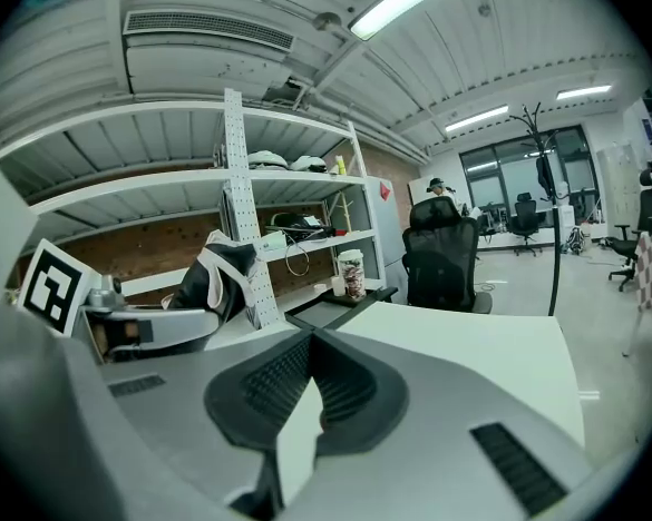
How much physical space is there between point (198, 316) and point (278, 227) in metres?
0.970

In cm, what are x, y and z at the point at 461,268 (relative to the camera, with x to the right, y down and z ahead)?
(83.5, 6.1, 88.9)

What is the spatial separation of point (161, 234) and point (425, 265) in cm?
192.2

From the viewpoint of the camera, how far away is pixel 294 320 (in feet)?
1.863

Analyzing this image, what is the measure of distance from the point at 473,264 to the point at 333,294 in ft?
2.827

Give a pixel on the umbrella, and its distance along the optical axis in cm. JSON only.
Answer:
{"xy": [214, 275], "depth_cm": 14.8}

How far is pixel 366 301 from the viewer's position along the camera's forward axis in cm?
61.2

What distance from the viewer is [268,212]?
1.452 metres

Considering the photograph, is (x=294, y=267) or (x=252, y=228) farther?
(x=294, y=267)

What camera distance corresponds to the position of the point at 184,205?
862mm

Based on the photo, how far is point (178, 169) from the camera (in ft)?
3.086

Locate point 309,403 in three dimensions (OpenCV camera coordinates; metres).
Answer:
(-0.028, 0.267, 0.262)

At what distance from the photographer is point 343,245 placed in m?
1.744

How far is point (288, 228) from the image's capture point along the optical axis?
3.343 feet

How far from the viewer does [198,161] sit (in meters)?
1.000

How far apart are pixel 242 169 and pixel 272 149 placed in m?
0.705

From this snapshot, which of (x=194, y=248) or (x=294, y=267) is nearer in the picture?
(x=194, y=248)

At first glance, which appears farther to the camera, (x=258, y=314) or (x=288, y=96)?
(x=288, y=96)
